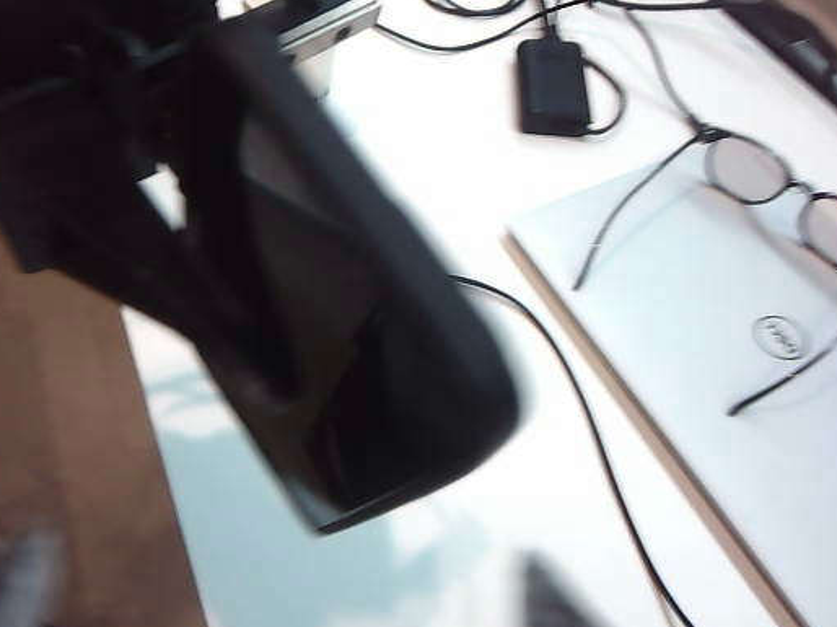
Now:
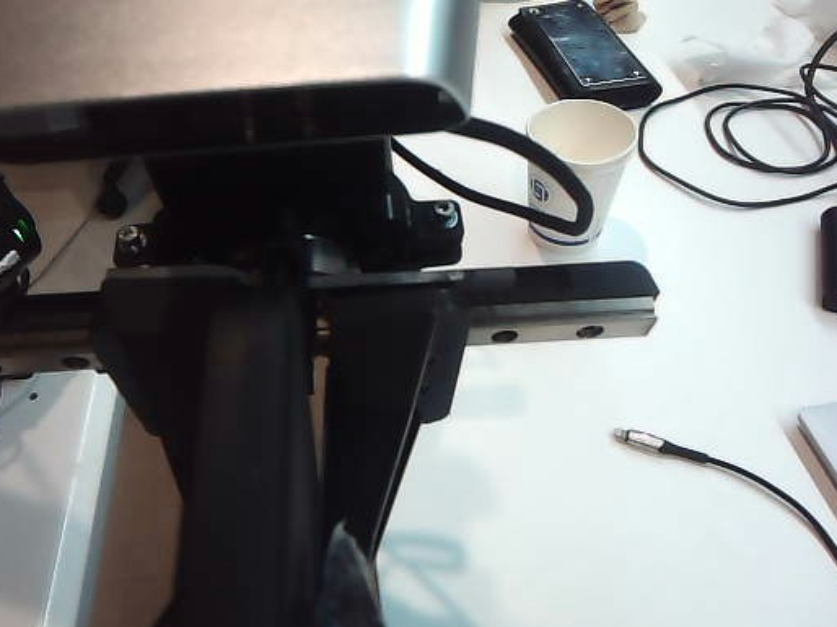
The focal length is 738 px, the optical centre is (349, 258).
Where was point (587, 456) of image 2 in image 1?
hidden
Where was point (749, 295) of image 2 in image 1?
[463, 130]
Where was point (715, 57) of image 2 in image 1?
out of view
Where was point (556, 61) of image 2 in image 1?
out of view
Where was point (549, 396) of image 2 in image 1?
hidden
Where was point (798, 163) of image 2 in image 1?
[494, 5]
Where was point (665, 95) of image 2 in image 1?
out of view
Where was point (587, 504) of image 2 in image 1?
hidden
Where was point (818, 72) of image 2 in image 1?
out of view
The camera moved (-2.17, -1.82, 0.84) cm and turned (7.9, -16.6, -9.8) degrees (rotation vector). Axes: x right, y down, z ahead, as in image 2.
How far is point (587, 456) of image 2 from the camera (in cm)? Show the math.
Match in image 1: hidden, so can't triangulate
Depth: about 43.9 cm
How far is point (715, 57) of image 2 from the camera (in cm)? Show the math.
Match in image 1: out of view, so can't triangulate
Depth: about 71.1 cm
